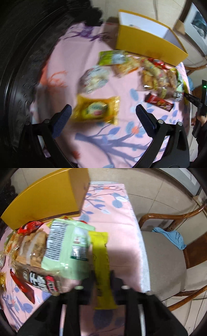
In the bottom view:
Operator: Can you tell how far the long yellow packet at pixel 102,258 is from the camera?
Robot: Estimated at 4.6 inches.
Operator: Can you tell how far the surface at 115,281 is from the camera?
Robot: Estimated at 3.5 inches.
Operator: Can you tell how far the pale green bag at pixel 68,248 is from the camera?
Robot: Estimated at 4.6 inches.
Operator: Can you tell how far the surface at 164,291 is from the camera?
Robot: Estimated at 12.2 inches.
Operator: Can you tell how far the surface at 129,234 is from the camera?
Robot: Estimated at 6.0 inches.
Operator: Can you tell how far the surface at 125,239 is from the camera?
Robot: Estimated at 5.8 inches.
